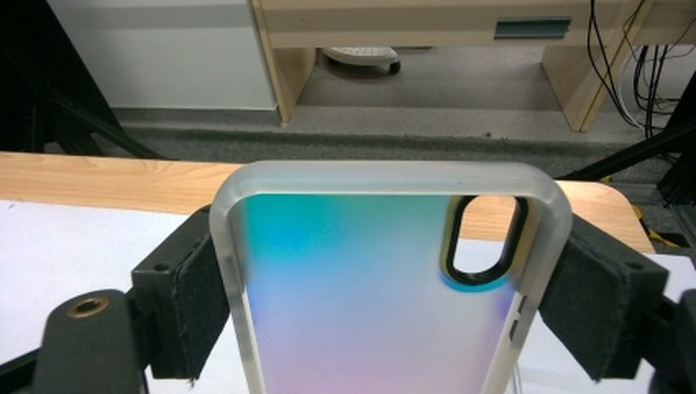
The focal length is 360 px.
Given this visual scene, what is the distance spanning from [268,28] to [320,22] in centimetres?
19.7

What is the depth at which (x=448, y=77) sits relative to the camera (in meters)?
1.709

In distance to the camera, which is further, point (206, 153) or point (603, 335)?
point (206, 153)

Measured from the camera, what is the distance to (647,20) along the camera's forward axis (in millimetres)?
1028

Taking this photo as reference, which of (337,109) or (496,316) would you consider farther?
(337,109)

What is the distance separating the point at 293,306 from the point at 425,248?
1.24 inches

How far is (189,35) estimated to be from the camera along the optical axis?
4.271 ft

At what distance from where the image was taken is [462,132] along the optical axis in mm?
1422

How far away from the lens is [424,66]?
1809 millimetres

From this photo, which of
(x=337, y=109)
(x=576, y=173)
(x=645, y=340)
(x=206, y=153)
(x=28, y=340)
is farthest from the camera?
(x=337, y=109)

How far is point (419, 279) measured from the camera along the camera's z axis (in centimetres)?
7.5

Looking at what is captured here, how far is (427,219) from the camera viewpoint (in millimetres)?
70

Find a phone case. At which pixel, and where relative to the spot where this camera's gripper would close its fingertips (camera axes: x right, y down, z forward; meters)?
(386, 288), offset (0.000, 0.013, -0.036)

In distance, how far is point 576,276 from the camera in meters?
0.069

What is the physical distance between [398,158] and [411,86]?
51.9 centimetres

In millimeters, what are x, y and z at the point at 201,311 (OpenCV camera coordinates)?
(-28, 22, 67)

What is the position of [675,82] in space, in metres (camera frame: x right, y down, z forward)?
(1.169, -0.403, 1.261)

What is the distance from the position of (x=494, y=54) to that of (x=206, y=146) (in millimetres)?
1496
